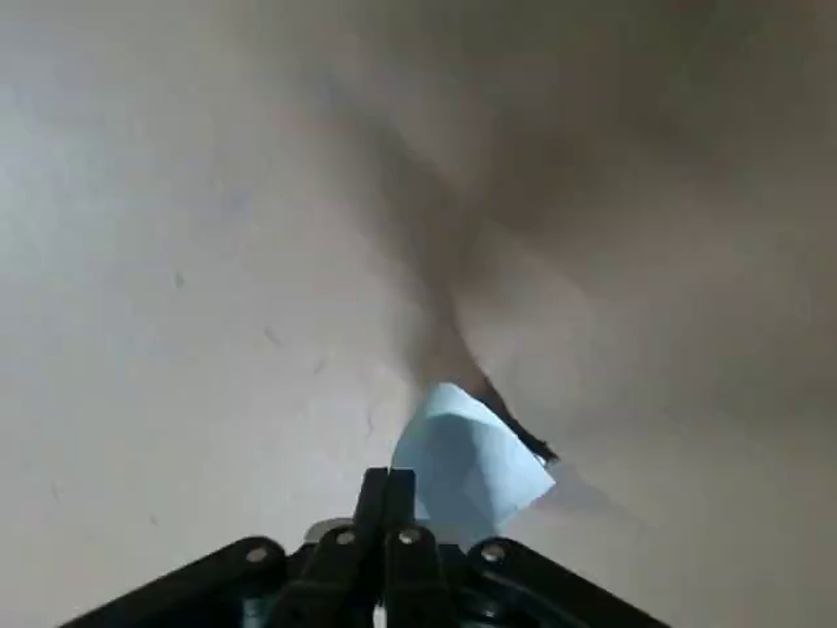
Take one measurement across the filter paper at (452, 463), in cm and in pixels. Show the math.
True span ≈ 5.0 cm
Endpoints: (409, 421), (509, 519)
Apparent span = √((509 − 409)² + (519 − 421)²) = 140 px
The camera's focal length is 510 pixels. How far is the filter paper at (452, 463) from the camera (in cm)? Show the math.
Depth = focal length × true span ÷ apparent span = 510 × 5.0 ÷ 140 = 18.2 cm
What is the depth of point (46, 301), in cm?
18.1
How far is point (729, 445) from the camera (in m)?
0.171
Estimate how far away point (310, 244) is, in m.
0.159
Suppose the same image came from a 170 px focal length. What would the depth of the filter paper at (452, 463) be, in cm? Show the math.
Depth = focal length × true span ÷ apparent span = 170 × 5.0 ÷ 140 = 6.1 cm
